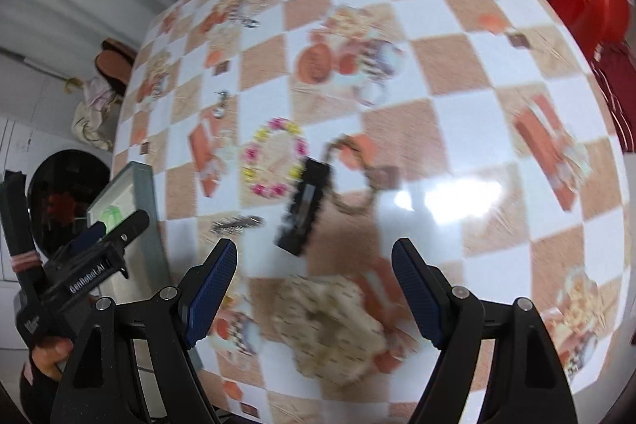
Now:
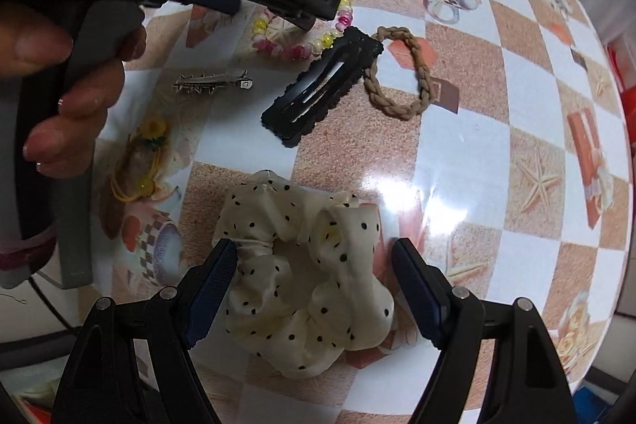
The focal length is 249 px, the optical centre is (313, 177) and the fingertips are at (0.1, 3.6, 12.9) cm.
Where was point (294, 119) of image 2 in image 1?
[294, 239]
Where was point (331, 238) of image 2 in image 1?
[334, 305]
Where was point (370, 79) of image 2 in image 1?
[331, 194]
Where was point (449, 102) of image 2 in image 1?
[394, 183]
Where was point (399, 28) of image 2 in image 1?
[340, 138]
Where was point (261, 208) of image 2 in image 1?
[294, 298]
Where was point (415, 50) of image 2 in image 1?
[358, 152]
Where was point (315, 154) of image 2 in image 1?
[315, 255]
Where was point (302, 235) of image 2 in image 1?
[321, 307]
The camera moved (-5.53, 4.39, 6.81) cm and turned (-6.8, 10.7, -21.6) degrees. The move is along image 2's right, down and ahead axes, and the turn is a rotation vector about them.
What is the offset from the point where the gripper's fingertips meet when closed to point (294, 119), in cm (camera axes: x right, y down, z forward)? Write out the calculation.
Match in image 1: (294, 239)
Lens distortion: small
Corrected for the turn = (294, 239) rotated by (6.8, -10.7, 21.6) degrees = (231, 191)
Parallax in y = 191 - 119 = 72 px
Pixels from centre = 191 - 177 = 14 px
Depth = (focal length * move down - pixels from centre * move ahead) / parallax = (249 * 4.39 - 14 * 6.81) / 72 = (1093.11 - 95.34) / 72 = 997.77 / 72 = 13.9 cm
Right of the camera = (x - centre x) * depth / focal length = (294 - 313) * 13.9 / 249 = -1.1 cm
Down from the camera = (y - centre y) * depth / focal length = (119 - 177) * 13.9 / 249 = -3.2 cm
From the fingertips = (right, down, depth) - fingertips = (-1.1, -3.2, 13.9) - (0.1, 3.6, 12.9) = (-1.2, -6.8, 1.0) cm
Would the fingertips close on that exact spot? no
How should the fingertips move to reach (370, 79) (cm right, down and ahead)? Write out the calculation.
Match in image 1: (331, 194)
Lens distortion: small
Corrected for the turn = (331, 194) rotated by (6.8, -10.7, 21.6) degrees = (283, 162)
Parallax in x = 283 - 370 = -87 px
Pixels from centre = 283 - 313 = -30 px
Depth = (focal length * move right - pixels from centre * move ahead) / parallax = (249 * (-5.53) - (-30) * 6.81) / (-87) = (-1376.97 - (-204.3)) / (-87) = -1172.67 / (-87) = 13.5 cm
Right of the camera: about 3.4 cm
Down from the camera: about -5.8 cm
From the fingertips = (right, down, depth) - fingertips = (3.4, -5.8, 13.5) - (0.1, 3.6, 12.9) = (3.3, -9.4, 0.6) cm
Would the fingertips close on that exact spot? no
